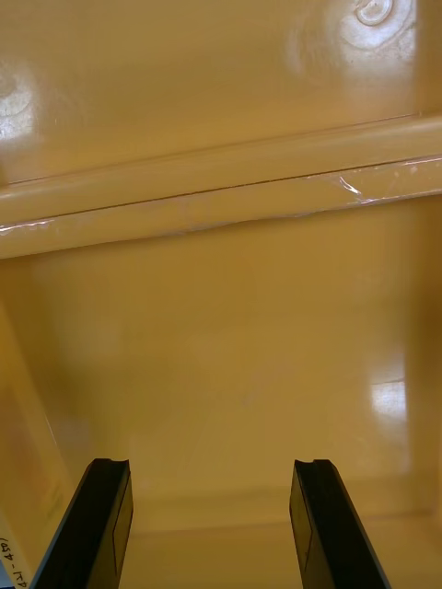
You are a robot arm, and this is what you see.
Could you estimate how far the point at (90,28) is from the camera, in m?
0.194 meters
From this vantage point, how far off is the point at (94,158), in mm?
217 millimeters
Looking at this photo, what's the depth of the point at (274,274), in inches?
9.4 inches
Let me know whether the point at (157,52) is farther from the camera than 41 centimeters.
No
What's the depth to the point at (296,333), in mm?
252 millimeters
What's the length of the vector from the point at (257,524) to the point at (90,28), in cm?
38.0 centimeters
